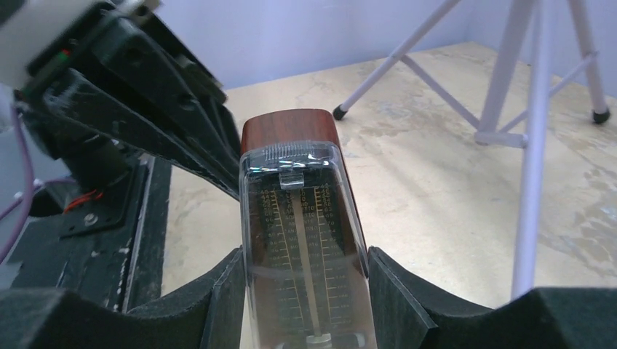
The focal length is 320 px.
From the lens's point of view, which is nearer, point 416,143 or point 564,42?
point 416,143

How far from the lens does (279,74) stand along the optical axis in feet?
2.316

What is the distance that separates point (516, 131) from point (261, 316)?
1.572 ft

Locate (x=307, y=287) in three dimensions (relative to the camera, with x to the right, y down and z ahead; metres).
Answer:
(-0.003, 0.043, 0.123)

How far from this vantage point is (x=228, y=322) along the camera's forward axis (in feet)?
0.323

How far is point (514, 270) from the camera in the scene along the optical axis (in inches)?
9.22

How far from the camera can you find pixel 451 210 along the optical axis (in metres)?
0.350

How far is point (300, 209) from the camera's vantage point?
0.386ft

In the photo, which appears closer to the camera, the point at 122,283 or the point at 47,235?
the point at 122,283

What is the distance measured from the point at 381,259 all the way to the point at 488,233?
0.829ft

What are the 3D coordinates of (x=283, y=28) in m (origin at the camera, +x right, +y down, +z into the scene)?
(-0.064, -0.312, 0.656)

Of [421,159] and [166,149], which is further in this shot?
[421,159]

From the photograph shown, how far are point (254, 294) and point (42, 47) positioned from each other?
145mm

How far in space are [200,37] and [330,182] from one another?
621mm

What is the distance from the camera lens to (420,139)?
46.2 centimetres

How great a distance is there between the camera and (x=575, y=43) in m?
0.546

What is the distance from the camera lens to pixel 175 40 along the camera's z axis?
0.611 feet

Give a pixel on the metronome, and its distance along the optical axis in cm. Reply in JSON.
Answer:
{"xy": [302, 218], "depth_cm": 11.9}
